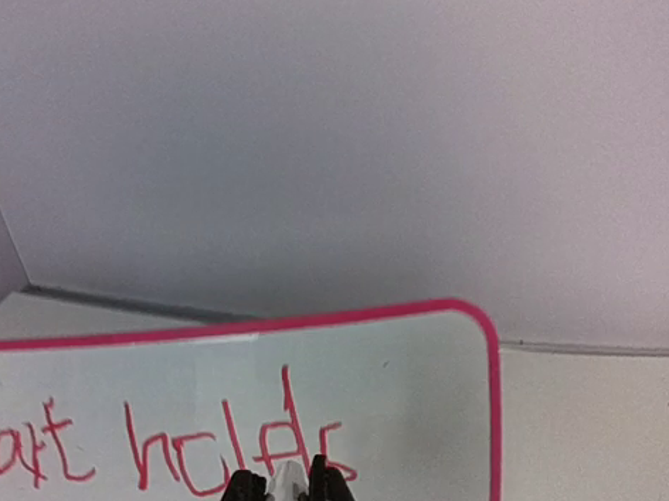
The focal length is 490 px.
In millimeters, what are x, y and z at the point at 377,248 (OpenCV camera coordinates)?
(51, -2, 576)

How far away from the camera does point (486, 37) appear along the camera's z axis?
16.57 inches

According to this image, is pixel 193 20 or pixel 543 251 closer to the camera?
pixel 193 20

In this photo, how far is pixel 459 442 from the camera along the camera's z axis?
8.64 inches

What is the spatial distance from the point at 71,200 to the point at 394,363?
0.63 meters

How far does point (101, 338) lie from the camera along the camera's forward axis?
215mm

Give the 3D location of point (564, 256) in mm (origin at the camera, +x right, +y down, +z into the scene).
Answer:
(265, 8, 520)

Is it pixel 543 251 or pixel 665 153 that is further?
pixel 543 251

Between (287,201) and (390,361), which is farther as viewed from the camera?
(287,201)

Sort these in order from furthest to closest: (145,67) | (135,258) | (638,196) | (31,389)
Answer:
(135,258)
(145,67)
(638,196)
(31,389)

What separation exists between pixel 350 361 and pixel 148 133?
0.47 m

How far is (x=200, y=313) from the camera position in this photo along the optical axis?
0.69 m

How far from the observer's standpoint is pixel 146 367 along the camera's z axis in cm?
21.4

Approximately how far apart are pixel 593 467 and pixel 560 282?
0.723 feet

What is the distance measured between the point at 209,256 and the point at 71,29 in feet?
1.18

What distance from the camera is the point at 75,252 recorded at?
72.0cm

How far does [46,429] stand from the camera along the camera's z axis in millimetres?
212

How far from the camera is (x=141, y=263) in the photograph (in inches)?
27.27

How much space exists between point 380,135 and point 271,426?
35.9cm

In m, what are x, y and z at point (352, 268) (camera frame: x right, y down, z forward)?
(0.022, 0.022, 0.599)

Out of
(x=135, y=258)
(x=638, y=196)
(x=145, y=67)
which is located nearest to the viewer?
(x=638, y=196)

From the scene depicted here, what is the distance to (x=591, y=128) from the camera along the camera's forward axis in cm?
43.8

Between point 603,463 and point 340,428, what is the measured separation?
339 mm
